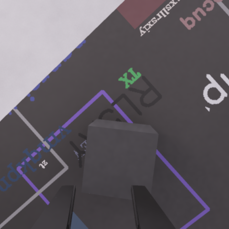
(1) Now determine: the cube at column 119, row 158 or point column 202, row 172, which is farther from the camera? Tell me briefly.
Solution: My answer is point column 202, row 172.
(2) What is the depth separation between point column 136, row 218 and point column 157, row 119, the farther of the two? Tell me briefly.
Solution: 87 mm, approximately.
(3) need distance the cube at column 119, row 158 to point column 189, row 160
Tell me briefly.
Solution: About 82 mm.
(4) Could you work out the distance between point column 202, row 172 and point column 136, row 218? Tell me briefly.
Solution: Around 113 mm, point to point.
